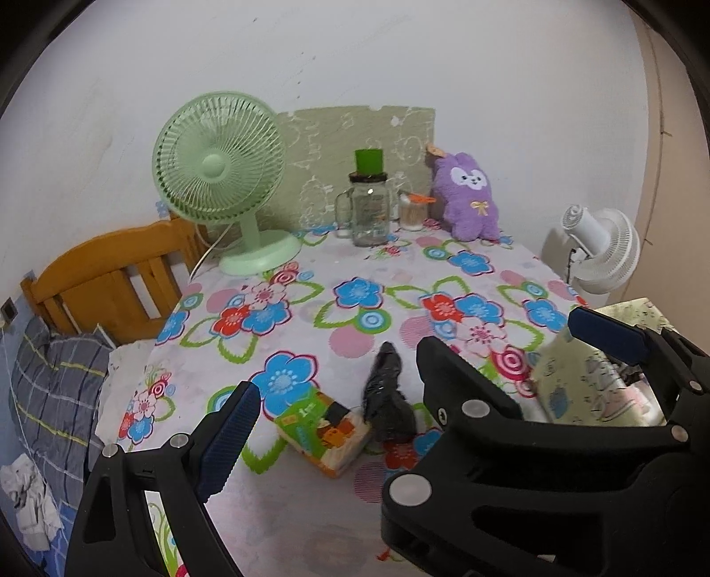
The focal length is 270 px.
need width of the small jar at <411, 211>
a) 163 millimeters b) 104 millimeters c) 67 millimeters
c)
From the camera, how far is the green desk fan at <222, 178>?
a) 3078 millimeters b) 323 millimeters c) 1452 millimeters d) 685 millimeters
b)
